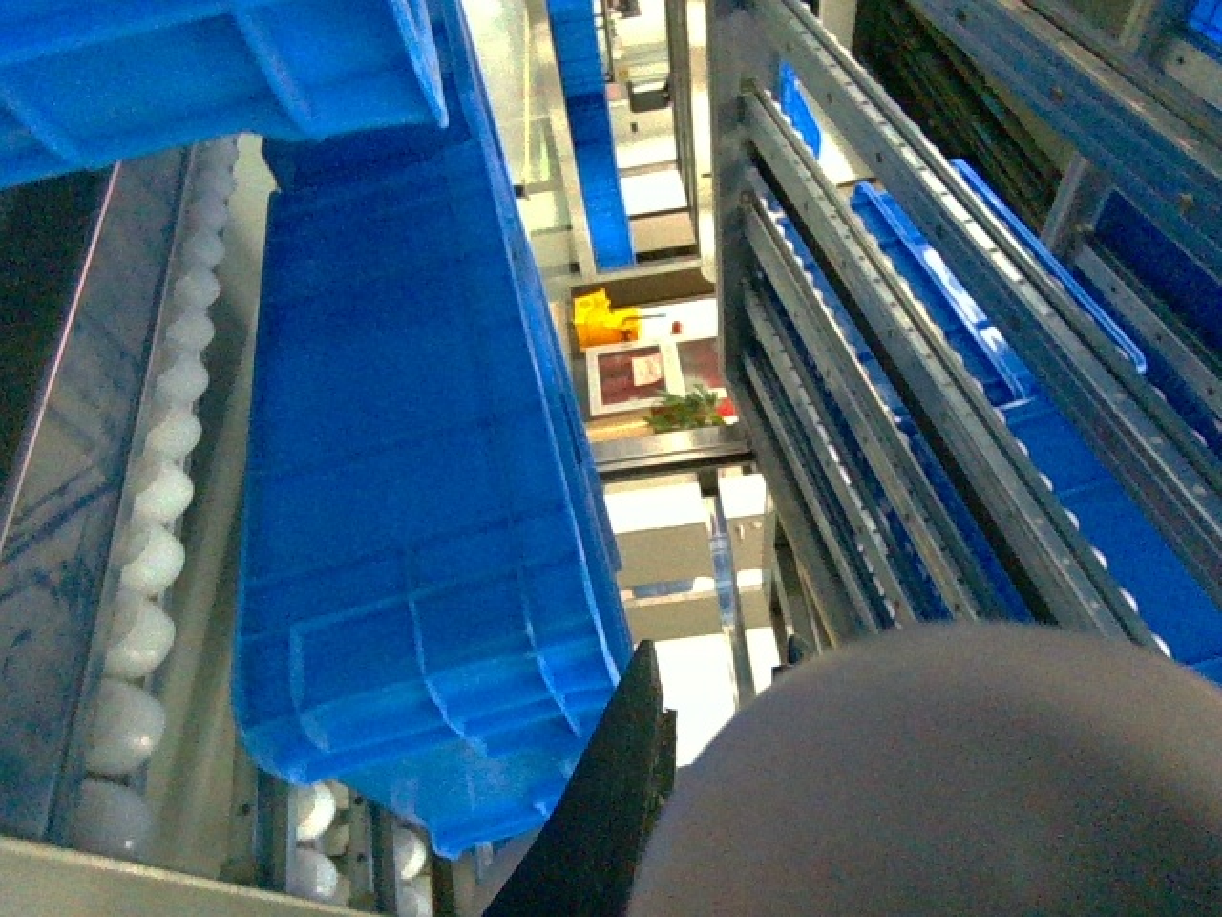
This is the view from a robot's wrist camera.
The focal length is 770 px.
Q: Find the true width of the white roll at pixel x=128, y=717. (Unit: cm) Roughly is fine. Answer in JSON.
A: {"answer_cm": 3}
